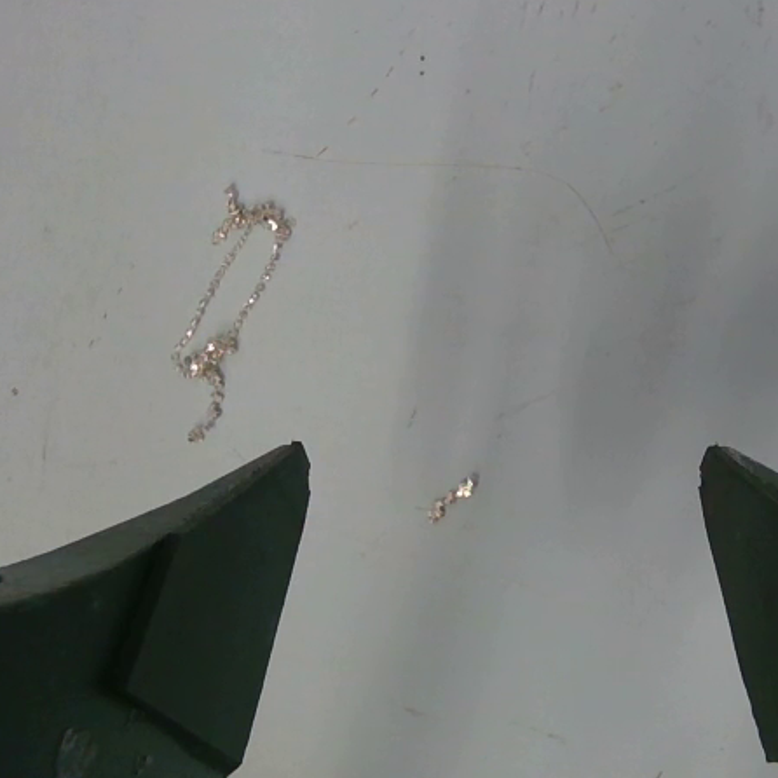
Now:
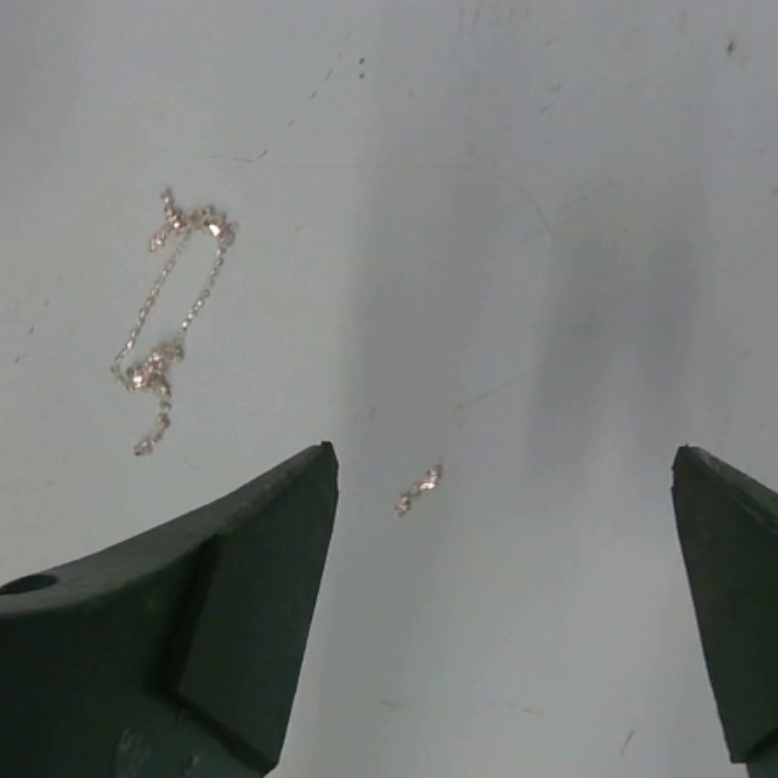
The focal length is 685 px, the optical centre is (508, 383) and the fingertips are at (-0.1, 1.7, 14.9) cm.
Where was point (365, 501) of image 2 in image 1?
[398, 506]
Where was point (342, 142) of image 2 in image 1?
[399, 140]
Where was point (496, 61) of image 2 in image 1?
[557, 58]
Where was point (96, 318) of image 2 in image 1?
[161, 306]
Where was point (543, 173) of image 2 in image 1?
[600, 176]
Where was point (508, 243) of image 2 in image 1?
[560, 248]
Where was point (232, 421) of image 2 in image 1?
[279, 414]
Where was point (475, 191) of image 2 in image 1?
[528, 192]
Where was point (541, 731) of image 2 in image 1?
[566, 759]
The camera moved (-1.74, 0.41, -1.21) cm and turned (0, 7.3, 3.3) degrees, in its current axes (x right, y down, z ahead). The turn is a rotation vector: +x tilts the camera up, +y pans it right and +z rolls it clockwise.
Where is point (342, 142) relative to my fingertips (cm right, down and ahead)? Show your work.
Match in image 1: (399, 140)
Lens distortion: small
Without the rotation = (399, 140) rotated by (0, -7.3, -3.3) degrees = (293, 142)
Disparity in x = 293 - 342 = -49 px
Pixels from centre = 293 - 508 = -215 px
Depth = (focal length * move right - pixels from centre * move ahead) / disparity = (685 * (-1.74) - (-215) * (-1.21)) / (-49) = (-1191.9 - 260.15) / (-49) = -1452.05 / (-49) = 29.6 cm
Right of the camera = (x - centre x) * depth / focal length = (342 - 508) * 29.6 / 685 = -7.2 cm
Down from the camera = (y - centre y) * depth / focal length = (142 - 383) * 29.6 / 685 = -10.4 cm
Offset = (right, down, depth) - fingertips = (-7.2, -10.4, 29.6) - (-0.1, 1.7, 14.9) = (-7.1, -12.1, 14.7) cm
Would closing now pinch that exact spot? no
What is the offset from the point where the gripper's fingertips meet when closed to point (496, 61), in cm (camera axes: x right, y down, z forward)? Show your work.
Match in image 1: (557, 58)
Lens distortion: small
Without the rotation = (557, 58) rotated by (0, -7.3, -3.3) degrees = (451, 58)
Disparity in x = 451 - 496 = -45 px
Pixels from centre = 451 - 508 = -57 px
Depth = (focal length * move right - pixels from centre * move ahead) / disparity = (685 * (-1.74) - (-57) * (-1.21)) / (-45) = (-1191.9 - 68.97) / (-45) = -1260.87 / (-45) = 28.0 cm
Right of the camera = (x - centre x) * depth / focal length = (496 - 508) * 28.0 / 685 = -0.5 cm
Down from the camera = (y - centre y) * depth / focal length = (61 - 383) * 28.0 / 685 = -13.2 cm
Offset = (right, down, depth) - fingertips = (-0.5, -13.2, 28.0) - (-0.1, 1.7, 14.9) = (-0.4, -14.9, 13.1) cm
Would closing now pinch that exact spot? no
